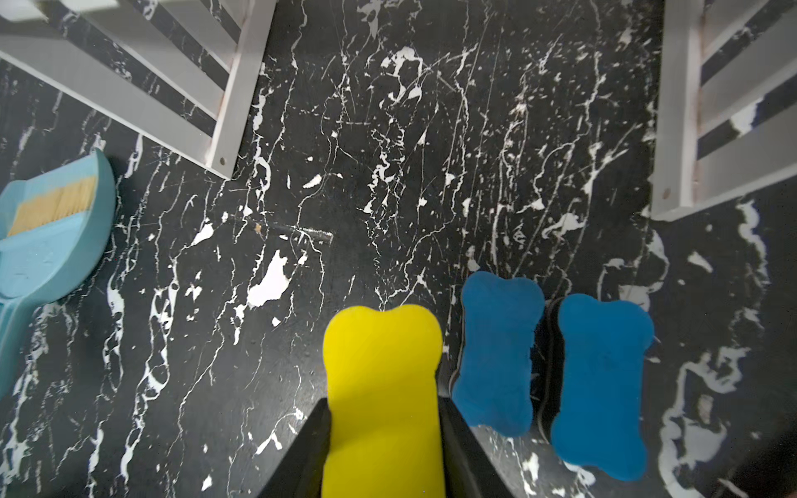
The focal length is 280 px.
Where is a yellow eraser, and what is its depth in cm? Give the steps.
Pixel: (383, 348)
Opposite edges: (328, 401), (437, 401)
Size in the image = 437 − 328 = 109 px
Physical size ≈ 3.3 cm
Depth = focal length × physical size / size in the image = 280 × 3.3 / 109 = 8.5 cm
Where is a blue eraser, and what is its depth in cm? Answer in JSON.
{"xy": [504, 305], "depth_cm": 14.0}
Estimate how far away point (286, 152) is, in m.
0.214
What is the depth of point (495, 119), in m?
0.176
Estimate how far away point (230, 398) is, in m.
0.194
